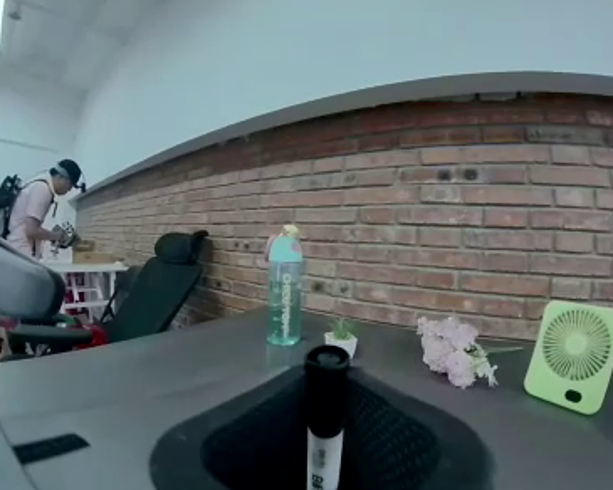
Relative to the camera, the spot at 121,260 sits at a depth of 1838 millimeters.
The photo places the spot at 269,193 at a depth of 979 millimeters.
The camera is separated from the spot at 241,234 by 1058 millimeters.
